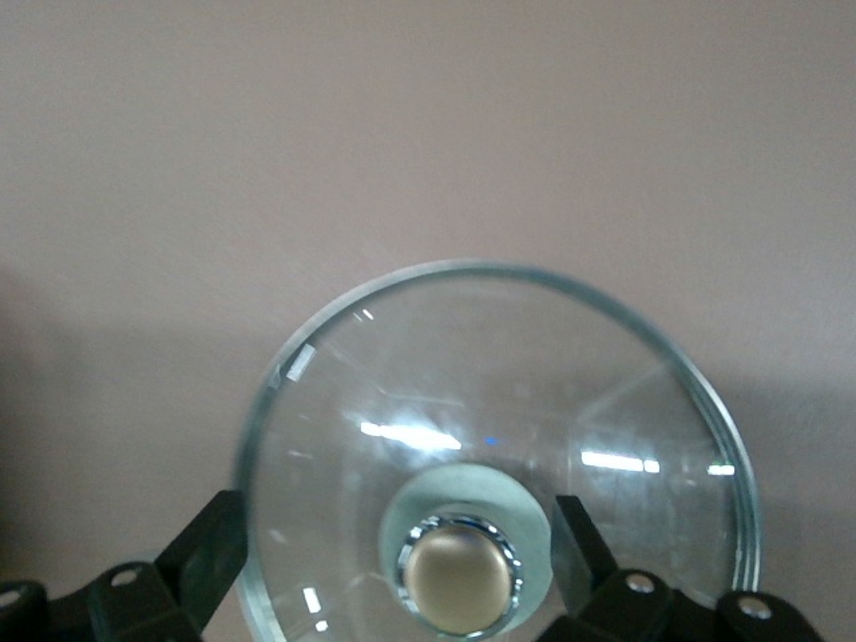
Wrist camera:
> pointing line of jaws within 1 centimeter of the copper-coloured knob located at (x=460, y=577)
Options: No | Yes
No
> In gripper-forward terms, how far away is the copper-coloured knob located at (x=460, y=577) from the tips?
1.3 centimeters
